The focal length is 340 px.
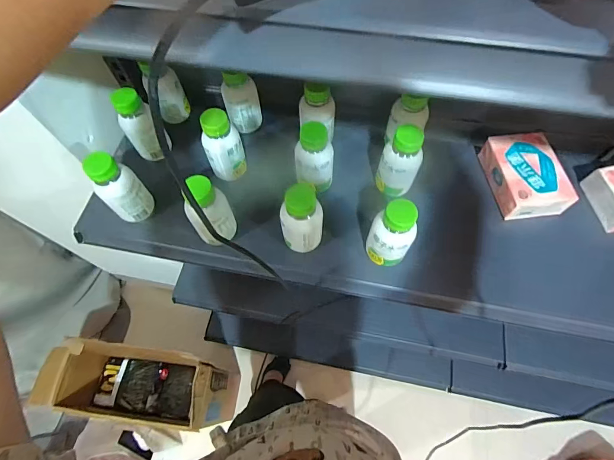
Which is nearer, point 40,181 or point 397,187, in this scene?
point 397,187

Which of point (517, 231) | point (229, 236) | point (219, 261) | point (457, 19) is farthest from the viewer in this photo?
point (517, 231)

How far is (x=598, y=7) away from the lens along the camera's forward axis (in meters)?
0.178

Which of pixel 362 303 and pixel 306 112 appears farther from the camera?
pixel 362 303

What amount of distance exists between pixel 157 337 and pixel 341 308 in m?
0.794

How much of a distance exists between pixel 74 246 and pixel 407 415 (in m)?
1.274

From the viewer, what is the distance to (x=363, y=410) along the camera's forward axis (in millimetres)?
1228

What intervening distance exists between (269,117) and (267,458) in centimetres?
56.0

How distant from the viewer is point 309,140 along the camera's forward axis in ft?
1.630

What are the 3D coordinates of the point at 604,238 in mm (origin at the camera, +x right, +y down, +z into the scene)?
(474, 13, 550)

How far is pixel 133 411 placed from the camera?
1.024 metres

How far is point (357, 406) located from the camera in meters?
1.233

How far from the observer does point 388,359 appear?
117.3cm

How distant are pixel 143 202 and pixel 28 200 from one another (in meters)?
0.662

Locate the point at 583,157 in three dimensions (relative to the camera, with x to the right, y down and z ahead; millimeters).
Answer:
(484, -126, 603)

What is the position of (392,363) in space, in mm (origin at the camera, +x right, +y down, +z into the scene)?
(290, 454, 1178)

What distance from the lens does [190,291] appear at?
0.935m

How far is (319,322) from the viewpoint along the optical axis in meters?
1.208

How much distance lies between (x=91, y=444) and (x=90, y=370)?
0.988 feet

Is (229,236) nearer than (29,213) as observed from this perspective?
Yes

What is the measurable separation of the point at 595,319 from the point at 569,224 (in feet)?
0.519

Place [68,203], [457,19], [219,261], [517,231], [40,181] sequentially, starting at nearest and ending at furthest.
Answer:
[457,19]
[219,261]
[517,231]
[40,181]
[68,203]

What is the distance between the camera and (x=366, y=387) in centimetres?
124.7
